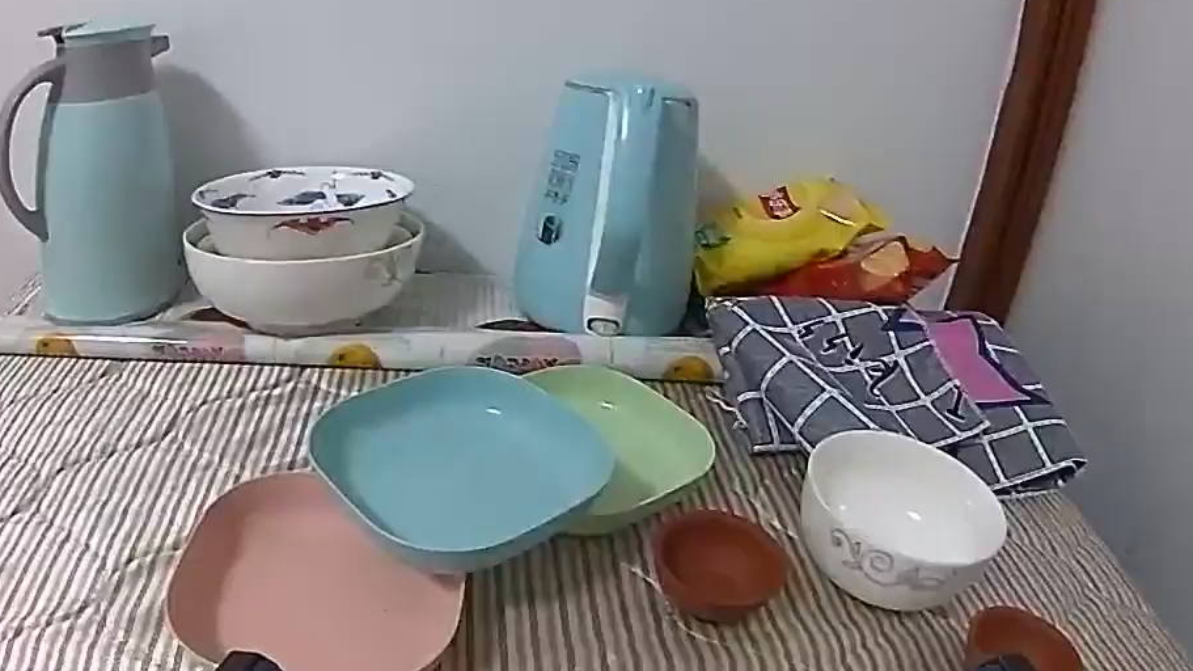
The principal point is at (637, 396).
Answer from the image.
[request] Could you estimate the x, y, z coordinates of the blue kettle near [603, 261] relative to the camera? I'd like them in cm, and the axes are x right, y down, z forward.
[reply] [-1.9, -11.8, 54.8]
